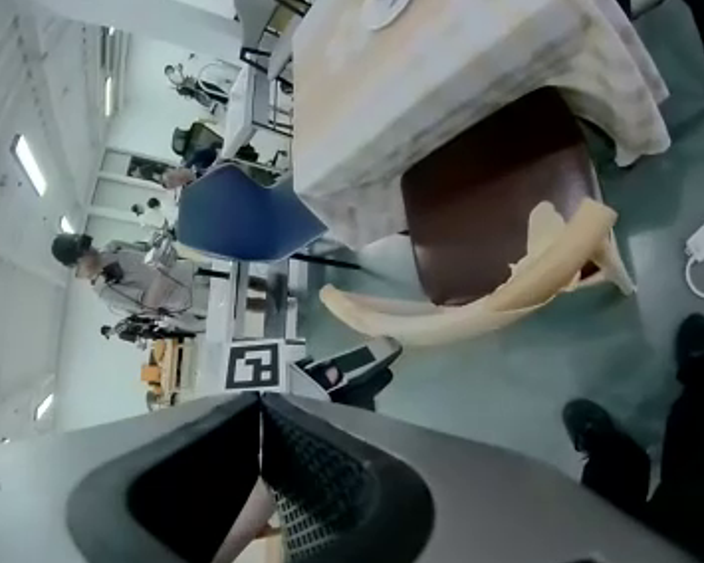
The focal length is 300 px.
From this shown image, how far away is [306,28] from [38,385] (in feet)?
18.956

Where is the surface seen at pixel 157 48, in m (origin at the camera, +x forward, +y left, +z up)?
(3.596, 3.203, 4.189)

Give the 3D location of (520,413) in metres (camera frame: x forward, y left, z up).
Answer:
(0.826, -0.489, -0.371)

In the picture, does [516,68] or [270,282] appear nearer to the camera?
[516,68]

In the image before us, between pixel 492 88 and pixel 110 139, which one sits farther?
pixel 110 139

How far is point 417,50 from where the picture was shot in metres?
0.389

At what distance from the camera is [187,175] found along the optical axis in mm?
2193

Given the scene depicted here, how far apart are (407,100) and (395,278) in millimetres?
891

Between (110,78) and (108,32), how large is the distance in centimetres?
85.0

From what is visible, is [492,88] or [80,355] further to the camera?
[80,355]

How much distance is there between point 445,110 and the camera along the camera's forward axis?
1.330 feet

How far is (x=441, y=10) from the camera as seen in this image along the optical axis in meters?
0.353

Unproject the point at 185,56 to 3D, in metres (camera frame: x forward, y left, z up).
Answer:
(3.986, 2.823, 4.175)

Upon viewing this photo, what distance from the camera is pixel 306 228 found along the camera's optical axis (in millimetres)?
1026

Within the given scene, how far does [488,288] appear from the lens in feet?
1.809

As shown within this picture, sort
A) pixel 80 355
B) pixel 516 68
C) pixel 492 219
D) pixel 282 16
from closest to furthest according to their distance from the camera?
pixel 516 68, pixel 492 219, pixel 282 16, pixel 80 355

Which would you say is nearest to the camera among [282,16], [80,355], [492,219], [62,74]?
[492,219]

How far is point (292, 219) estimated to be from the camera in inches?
43.51

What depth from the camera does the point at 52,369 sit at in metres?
3.353

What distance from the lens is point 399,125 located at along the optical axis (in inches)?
17.17

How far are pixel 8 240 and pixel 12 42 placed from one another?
2190 millimetres

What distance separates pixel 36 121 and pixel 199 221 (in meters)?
3.570

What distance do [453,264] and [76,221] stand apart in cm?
555.8
